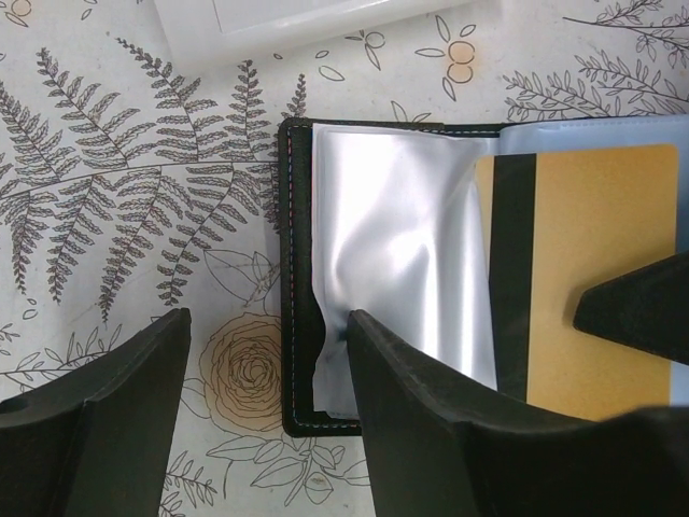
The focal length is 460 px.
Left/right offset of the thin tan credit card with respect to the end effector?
Right: 97 millimetres

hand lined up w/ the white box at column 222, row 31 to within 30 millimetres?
No

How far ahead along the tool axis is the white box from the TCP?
52 millimetres

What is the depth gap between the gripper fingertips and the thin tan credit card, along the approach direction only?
20 millimetres

